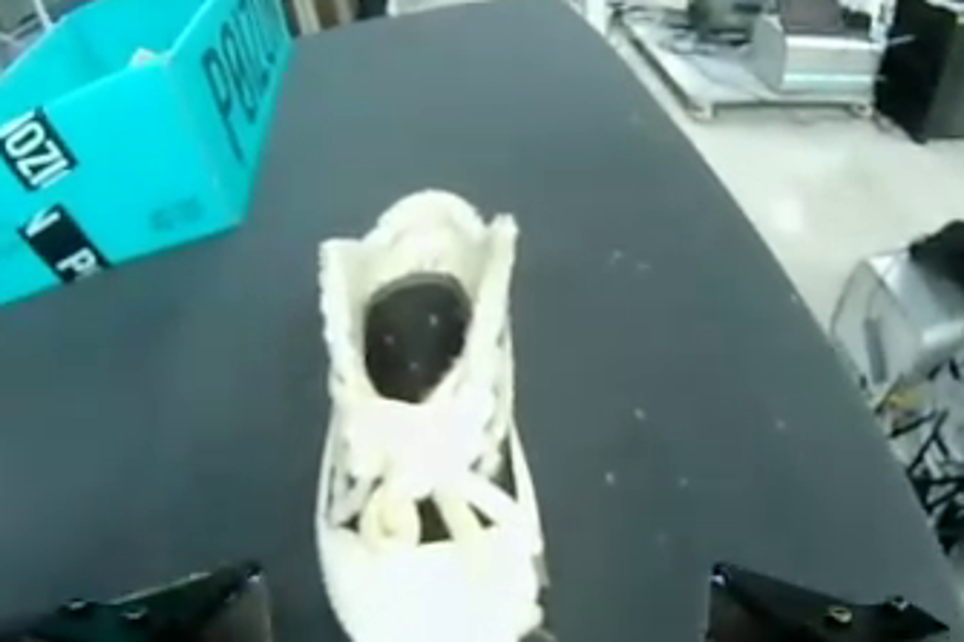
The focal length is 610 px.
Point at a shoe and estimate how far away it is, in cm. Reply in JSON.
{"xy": [430, 534], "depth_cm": 21.7}
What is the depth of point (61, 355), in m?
0.39
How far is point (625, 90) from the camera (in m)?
0.52
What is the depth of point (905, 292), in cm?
87.4
